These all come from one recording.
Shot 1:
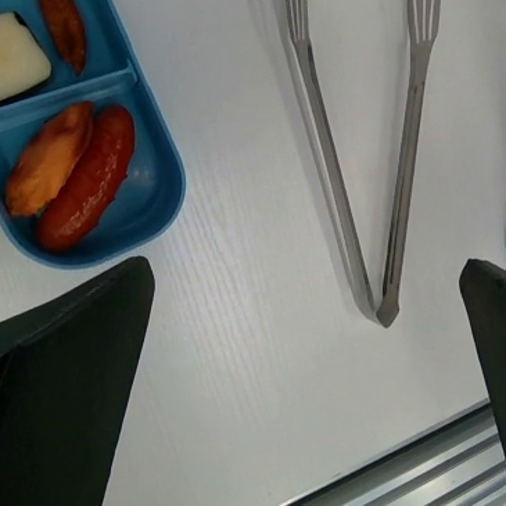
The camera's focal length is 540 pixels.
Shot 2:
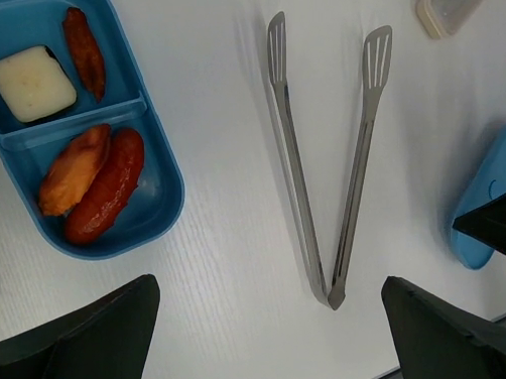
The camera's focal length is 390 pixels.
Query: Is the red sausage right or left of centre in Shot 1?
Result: Left.
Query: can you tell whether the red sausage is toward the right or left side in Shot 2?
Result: Left.
